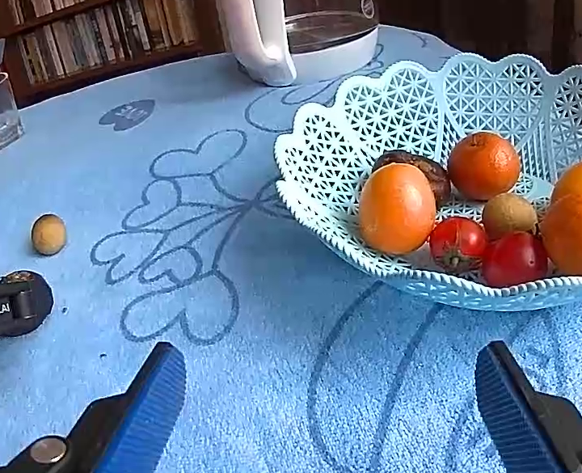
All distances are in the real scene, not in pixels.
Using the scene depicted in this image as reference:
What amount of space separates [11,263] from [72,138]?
0.20 metres

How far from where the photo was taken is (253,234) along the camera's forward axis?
27.7 cm

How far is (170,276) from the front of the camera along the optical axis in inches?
10.22

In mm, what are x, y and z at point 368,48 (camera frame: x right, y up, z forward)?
(76, 188, 471)

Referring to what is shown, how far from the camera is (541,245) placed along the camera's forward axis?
0.19 m

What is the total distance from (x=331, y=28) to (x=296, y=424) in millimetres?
379

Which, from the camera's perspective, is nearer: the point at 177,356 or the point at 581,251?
the point at 177,356

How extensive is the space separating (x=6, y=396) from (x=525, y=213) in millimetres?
263

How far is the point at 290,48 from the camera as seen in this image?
0.44 meters

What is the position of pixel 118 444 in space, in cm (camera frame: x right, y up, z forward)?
(-3.1, -3.7, 8.0)

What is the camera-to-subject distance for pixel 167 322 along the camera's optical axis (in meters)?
0.23

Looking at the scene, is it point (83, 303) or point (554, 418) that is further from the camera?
point (83, 303)

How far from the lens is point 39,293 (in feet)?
0.77

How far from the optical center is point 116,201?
1.103 ft

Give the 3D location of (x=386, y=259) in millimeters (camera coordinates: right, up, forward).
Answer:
(45, -11, 233)

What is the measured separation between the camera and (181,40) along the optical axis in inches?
65.51

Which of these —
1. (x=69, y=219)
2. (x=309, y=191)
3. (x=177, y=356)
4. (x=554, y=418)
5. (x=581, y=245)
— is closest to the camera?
(x=554, y=418)

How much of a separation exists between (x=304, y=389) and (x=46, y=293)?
0.15 meters

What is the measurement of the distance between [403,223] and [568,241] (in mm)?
73

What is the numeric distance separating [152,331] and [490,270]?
6.19 inches

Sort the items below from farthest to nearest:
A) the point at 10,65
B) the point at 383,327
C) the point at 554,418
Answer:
1. the point at 10,65
2. the point at 383,327
3. the point at 554,418

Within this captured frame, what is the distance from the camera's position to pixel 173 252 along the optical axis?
0.28 metres

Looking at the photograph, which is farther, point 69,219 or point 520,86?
point 69,219
